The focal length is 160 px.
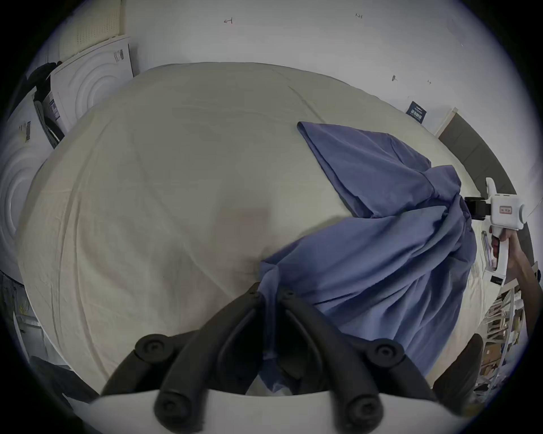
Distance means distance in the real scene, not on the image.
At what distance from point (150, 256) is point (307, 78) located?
27.89 inches

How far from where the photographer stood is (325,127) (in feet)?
0.687

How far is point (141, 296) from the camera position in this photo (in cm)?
8.8

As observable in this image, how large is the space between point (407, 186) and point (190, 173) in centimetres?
29.2

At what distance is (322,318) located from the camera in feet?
0.218

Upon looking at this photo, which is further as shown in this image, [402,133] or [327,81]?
[327,81]

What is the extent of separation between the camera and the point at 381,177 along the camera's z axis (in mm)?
186

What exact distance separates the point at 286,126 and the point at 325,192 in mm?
119

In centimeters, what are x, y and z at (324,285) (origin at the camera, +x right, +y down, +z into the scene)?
(4.5, 5.8, 12.5)

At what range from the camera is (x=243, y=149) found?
169 millimetres

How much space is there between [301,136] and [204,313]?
0.224 m

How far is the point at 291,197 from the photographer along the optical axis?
149 millimetres

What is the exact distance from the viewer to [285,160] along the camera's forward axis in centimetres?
17.0

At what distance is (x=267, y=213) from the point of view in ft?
0.452

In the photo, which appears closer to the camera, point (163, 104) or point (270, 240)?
point (270, 240)

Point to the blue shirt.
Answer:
[382,258]

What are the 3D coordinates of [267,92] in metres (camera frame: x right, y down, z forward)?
(-0.010, -0.267, 0.274)

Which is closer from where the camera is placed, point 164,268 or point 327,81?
point 164,268
